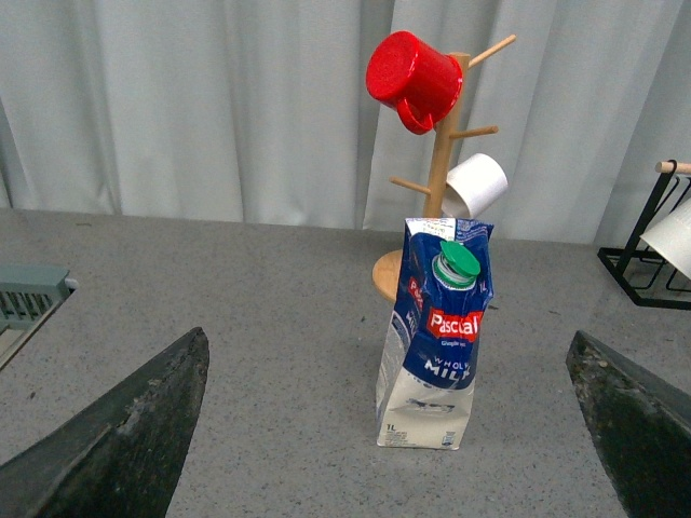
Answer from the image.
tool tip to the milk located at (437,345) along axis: 15 cm.
